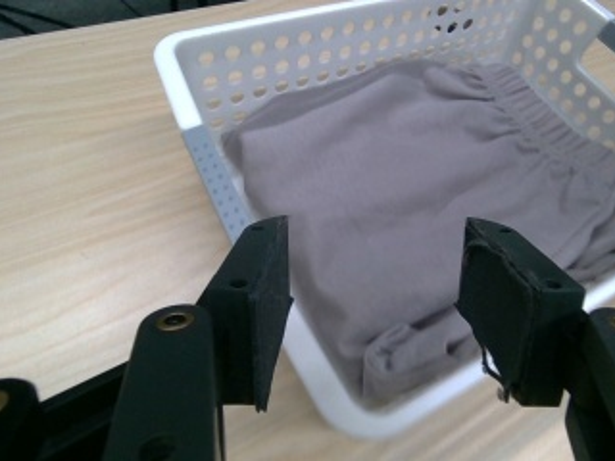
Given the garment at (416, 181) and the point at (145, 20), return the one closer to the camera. The garment at (416, 181) is closer to the camera.
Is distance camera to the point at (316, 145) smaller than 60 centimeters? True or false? True.
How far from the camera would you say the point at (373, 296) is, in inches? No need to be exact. That's 8 inches.
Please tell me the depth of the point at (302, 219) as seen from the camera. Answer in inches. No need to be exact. I'd say 9 inches.
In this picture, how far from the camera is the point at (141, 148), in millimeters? The point at (141, 148) sits about 287 millimeters away.
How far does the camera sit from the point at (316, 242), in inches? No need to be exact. 9 inches from the camera.
